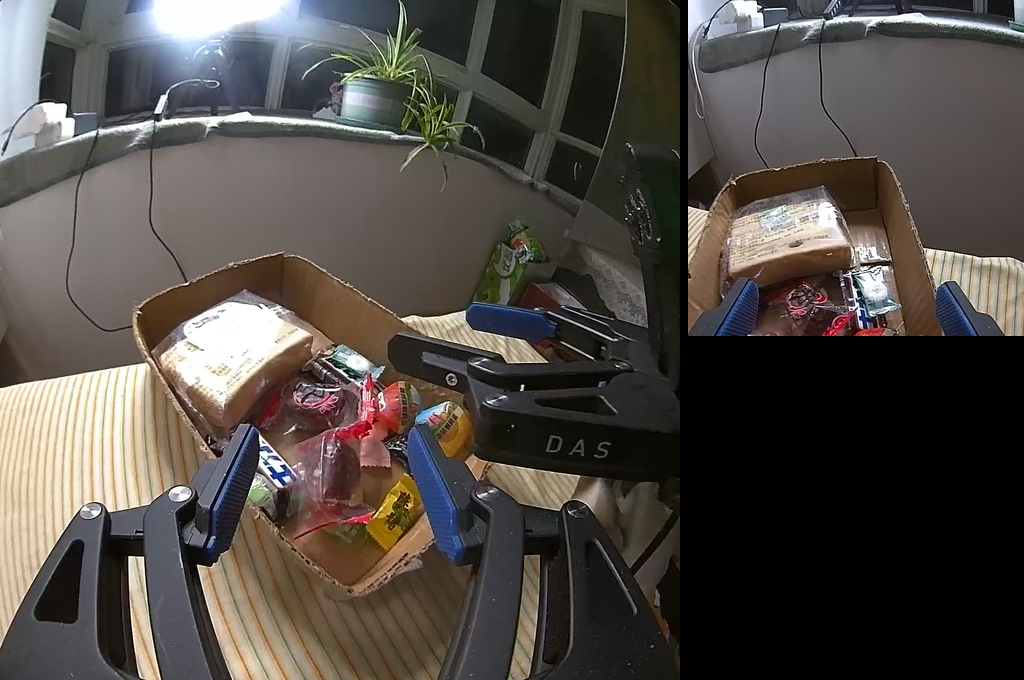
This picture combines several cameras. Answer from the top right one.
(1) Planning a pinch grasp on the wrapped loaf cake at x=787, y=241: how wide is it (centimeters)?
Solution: 11.1
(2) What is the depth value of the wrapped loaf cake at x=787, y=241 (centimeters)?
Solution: 23.2
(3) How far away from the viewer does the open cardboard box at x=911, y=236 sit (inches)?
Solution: 8.4
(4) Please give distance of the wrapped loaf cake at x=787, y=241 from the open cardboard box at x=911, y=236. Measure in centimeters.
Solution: 9.9
